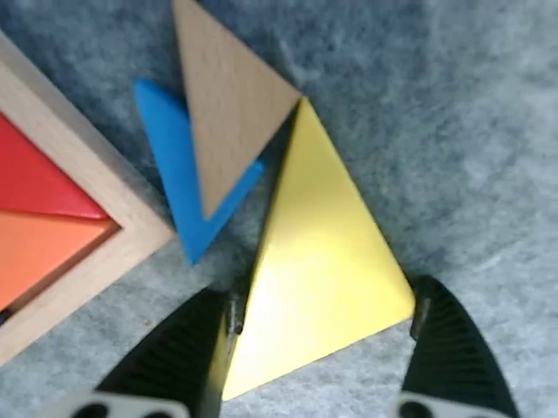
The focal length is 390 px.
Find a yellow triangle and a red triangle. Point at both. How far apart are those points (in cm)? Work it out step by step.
Yellow triangle: at (330, 286), depth ≈ 10.7 cm
Red triangle: at (36, 186), depth ≈ 9.5 cm
Gap in the image plane ≈ 7.7 cm
Depth gap = 10.7 - 9.5 = 1.2 cm
Distance = √(gap in the image plane² + depth gap²) = √(7.7² + 1.2²) = 7.8 cm
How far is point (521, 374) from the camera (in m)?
0.131
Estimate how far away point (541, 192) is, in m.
0.104
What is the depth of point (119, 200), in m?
0.097
